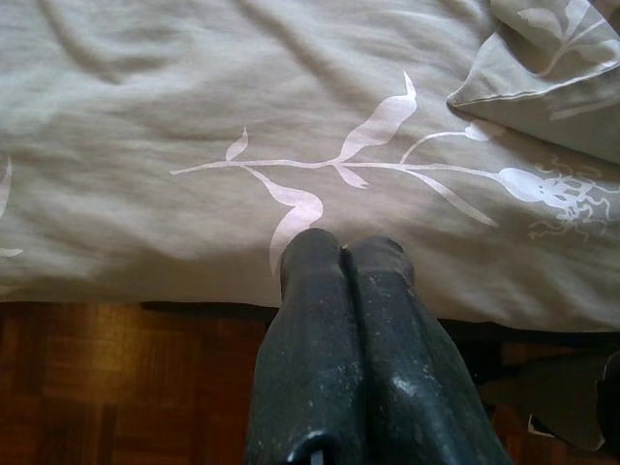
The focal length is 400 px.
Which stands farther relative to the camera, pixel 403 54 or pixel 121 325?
pixel 121 325

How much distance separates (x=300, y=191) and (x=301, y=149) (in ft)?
0.080

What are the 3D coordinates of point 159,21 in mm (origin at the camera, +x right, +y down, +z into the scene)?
(-89, -124, 231)

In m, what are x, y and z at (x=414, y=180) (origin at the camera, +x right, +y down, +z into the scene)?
(0.060, -0.028, 0.224)

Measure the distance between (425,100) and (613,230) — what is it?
0.135 m

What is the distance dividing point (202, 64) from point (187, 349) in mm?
544

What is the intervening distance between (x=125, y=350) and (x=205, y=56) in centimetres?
59.4

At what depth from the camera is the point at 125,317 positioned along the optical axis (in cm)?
66.8

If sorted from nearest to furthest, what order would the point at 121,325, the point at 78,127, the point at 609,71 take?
the point at 609,71, the point at 78,127, the point at 121,325

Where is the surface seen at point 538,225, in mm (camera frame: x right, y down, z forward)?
(134, -3, 225)

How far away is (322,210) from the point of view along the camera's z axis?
0.738 ft

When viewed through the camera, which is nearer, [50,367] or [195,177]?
[195,177]

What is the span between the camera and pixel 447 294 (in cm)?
24.8

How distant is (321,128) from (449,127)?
0.244 feet

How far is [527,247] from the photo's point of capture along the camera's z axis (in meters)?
0.232

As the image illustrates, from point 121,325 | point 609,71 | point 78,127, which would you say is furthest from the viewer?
point 121,325

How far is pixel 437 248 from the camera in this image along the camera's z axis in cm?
23.1

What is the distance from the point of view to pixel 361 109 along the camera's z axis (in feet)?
0.745

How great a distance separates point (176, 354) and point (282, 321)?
66.4cm

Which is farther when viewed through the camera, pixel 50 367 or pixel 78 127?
pixel 50 367

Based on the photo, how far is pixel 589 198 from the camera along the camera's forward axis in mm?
221

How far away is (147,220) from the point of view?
228mm

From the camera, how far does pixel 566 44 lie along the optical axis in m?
0.205
